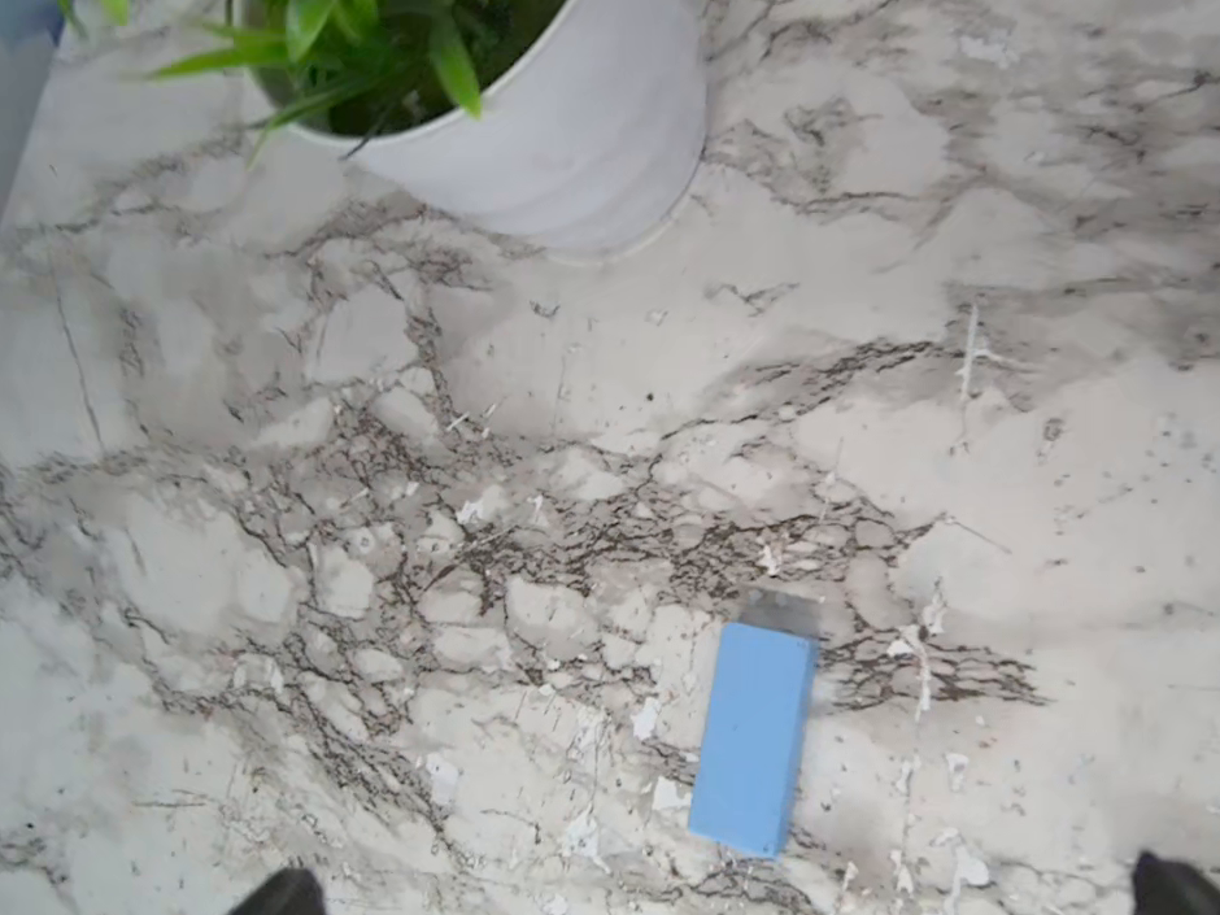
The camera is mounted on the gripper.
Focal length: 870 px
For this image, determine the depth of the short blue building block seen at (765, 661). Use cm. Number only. 26.8
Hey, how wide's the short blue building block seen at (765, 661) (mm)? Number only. 30
